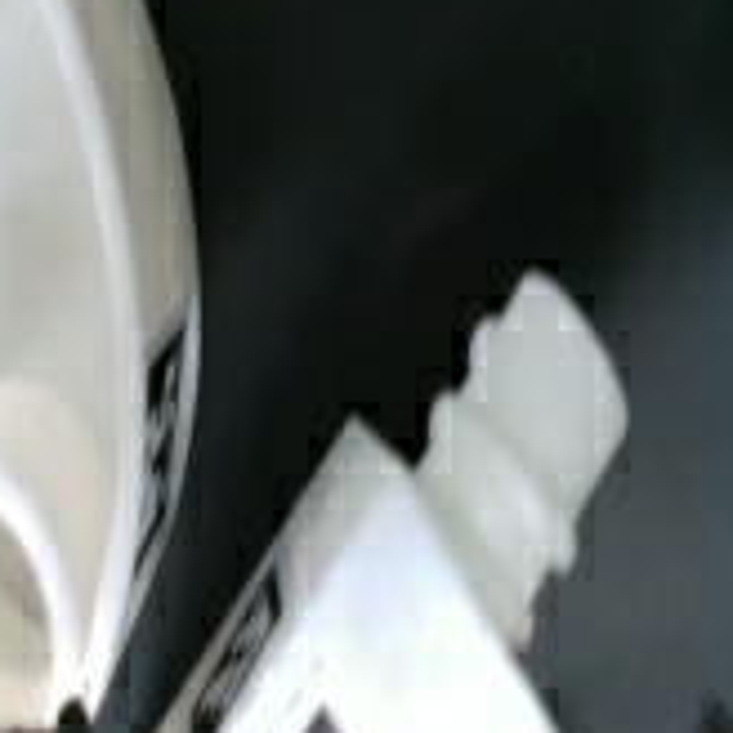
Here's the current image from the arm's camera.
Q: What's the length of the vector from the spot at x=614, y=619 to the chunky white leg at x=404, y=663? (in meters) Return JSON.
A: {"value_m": 0.053}
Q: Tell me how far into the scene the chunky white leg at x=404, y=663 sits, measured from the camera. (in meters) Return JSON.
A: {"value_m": 0.093}
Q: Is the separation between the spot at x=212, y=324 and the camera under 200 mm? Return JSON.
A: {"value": true}
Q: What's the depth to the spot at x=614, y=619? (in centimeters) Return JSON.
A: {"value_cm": 12.8}
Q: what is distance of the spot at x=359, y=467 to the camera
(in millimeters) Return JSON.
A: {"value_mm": 103}
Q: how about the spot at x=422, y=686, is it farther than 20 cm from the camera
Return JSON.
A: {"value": false}
